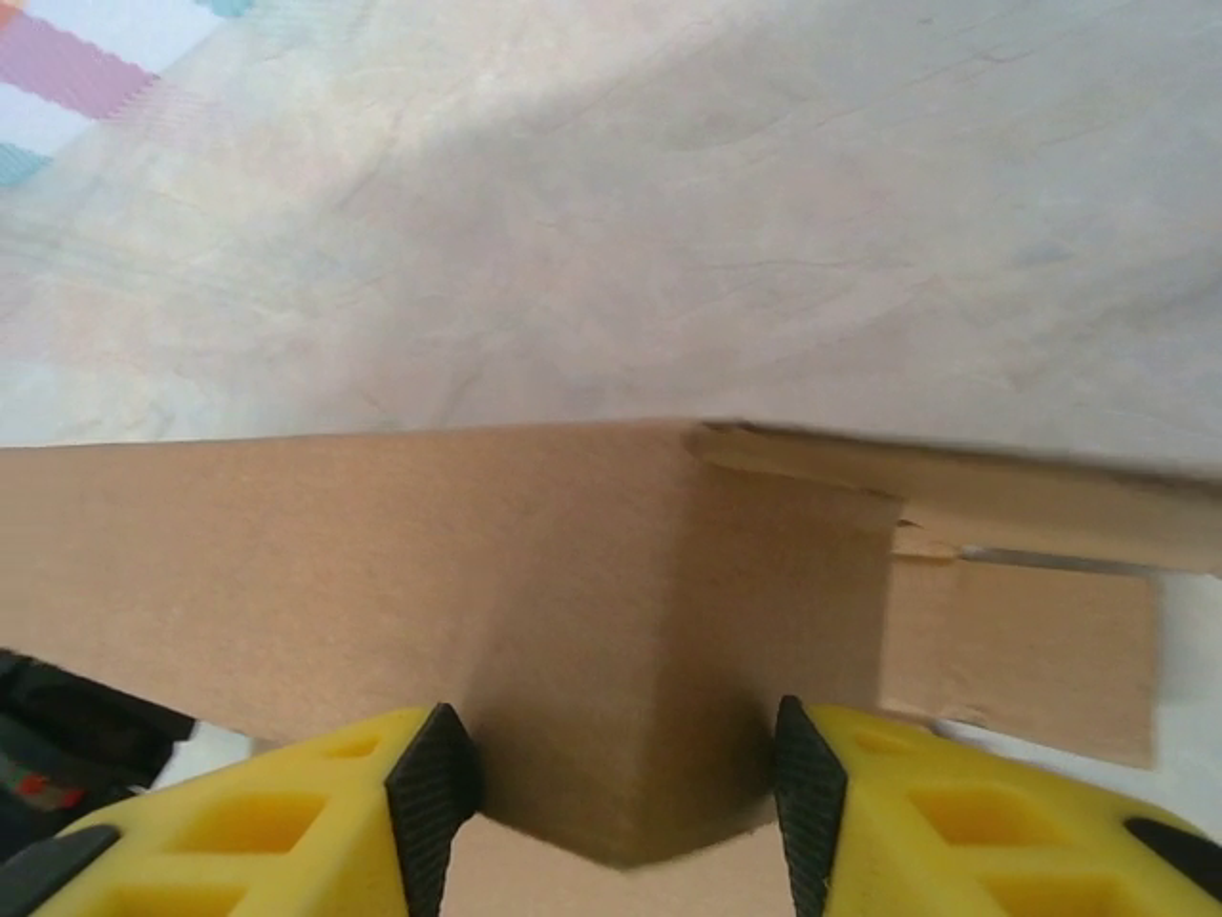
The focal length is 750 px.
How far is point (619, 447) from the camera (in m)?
0.095
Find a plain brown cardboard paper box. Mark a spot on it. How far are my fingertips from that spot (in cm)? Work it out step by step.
Where the fingertips would meet: pixel (614, 744), depth ≈ 9.3 cm
Plain brown cardboard paper box: pixel (613, 597), depth ≈ 9.1 cm
Forward = object depth − fingertip depth = 9.1 − 9.3 = -0.2 cm
Right of the fingertips ≈ 0.0 cm
Down from the fingertips ≈ -1.9 cm
Total distance = √(forward² + right² + down²) = √((-0.2)² + 0.0² + (-1.9)²) = 1.9 cm
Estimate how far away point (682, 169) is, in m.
0.267
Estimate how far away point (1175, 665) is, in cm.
18.0
